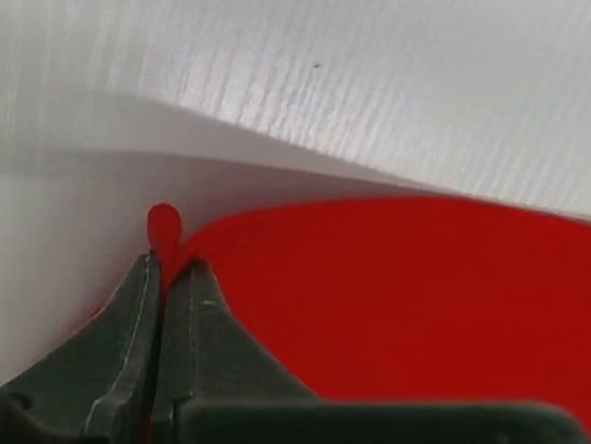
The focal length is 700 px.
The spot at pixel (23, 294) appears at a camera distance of 171 mm.
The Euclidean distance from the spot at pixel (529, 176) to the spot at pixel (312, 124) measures 69 mm.
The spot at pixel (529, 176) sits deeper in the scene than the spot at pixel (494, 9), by 33 mm.
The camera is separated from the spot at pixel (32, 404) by 71 mm.
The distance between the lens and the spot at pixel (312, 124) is 170 mm.
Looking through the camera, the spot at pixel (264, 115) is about 165 mm away.
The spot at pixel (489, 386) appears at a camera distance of 238 mm.
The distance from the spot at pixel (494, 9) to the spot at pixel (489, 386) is 126 mm.
